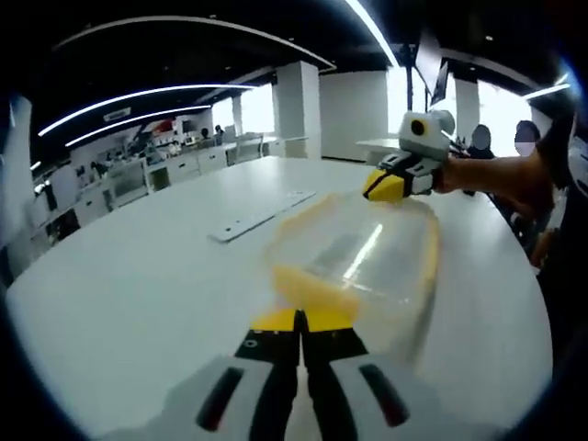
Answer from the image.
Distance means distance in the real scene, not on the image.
The point at (354, 73) and the point at (323, 322) are 5.65 metres apart.
The direct distance between the point at (401, 101) and the point at (361, 282) works out to 5.12 metres.
The photo places the point at (354, 73) at a depth of 3.89 metres.
The Euclidean distance from the point at (291, 118) to the point at (178, 88) measures 3.22 metres.
From the lens, the point at (401, 101) is about 3.57 metres away.
